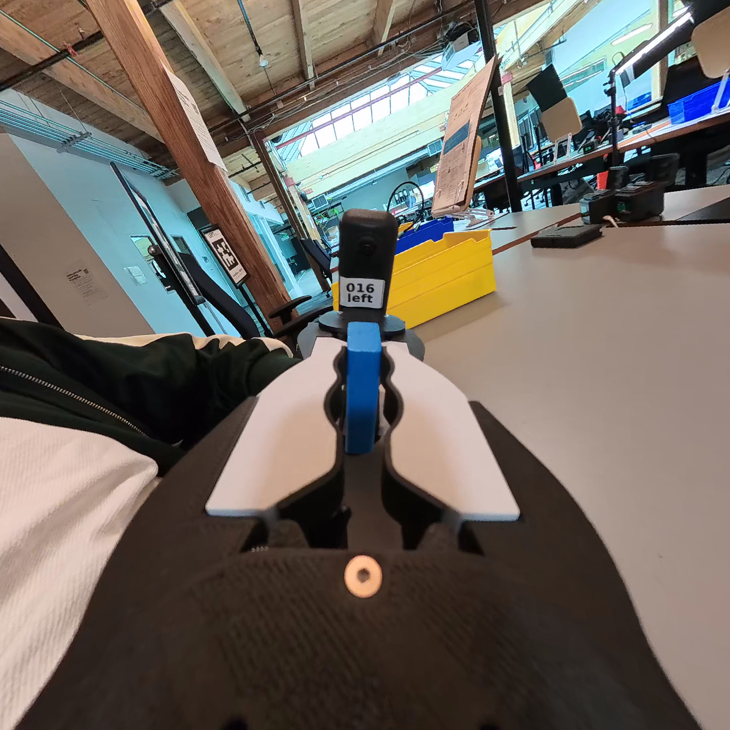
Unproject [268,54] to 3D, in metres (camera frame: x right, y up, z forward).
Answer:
(-1.327, 4.257, 4.200)

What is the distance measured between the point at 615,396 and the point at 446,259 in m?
0.32

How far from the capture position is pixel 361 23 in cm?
438.4

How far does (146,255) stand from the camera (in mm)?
4128

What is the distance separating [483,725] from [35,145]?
507.2 centimetres

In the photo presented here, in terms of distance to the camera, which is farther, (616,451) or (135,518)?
(616,451)

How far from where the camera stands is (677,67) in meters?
2.36

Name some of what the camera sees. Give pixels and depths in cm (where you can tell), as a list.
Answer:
- blue block (361, 395): 13.7 cm
- blue bin (426, 233)

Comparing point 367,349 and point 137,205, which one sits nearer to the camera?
point 367,349

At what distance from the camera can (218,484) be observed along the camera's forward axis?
6.9 cm

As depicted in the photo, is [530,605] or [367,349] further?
[367,349]

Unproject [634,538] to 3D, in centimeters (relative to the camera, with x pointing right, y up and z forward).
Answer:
(14.0, -9.0, 15.9)

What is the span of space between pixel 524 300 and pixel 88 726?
0.52 meters

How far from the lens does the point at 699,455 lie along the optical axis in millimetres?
181

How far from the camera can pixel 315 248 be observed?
2527mm

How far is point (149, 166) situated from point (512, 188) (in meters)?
5.42

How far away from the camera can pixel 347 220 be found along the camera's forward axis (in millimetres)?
227

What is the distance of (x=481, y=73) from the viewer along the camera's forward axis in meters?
1.09
